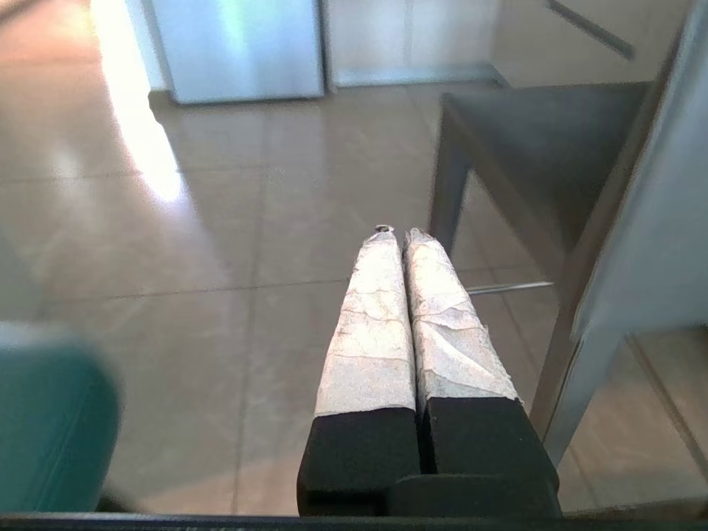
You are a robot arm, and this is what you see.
lens-to-surface at (299, 420) distance: 918 mm
how much farther the surface at (464, 32) is than the surface at (200, 383): 1048 mm
the surface at (285, 318) depth (from camera): 1115 mm
the surface at (380, 139) observed depth: 1784 mm
